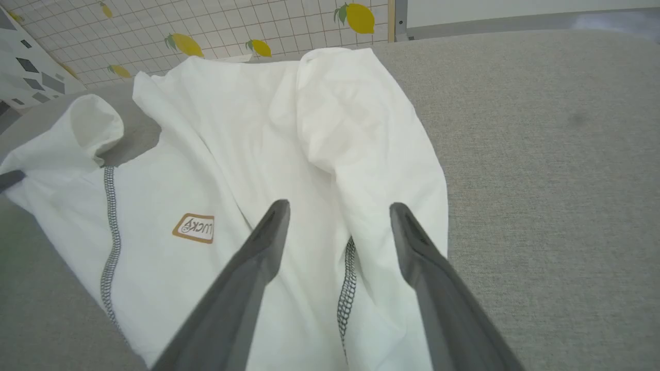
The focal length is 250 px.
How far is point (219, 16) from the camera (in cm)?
77.5
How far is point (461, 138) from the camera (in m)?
0.214
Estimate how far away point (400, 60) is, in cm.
30.8
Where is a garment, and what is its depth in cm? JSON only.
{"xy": [299, 132], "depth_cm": 21.7}
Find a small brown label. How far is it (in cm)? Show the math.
Pixel: (193, 228)
Opposite edges: (192, 239), (195, 214)
Size in the image = √((195 − 192)² + (239 − 214)²) = 25 px
Physical size ≈ 2.1 cm
Depth = focal length × physical size / size in the image = 250 × 2.1 / 25 = 21.0 cm
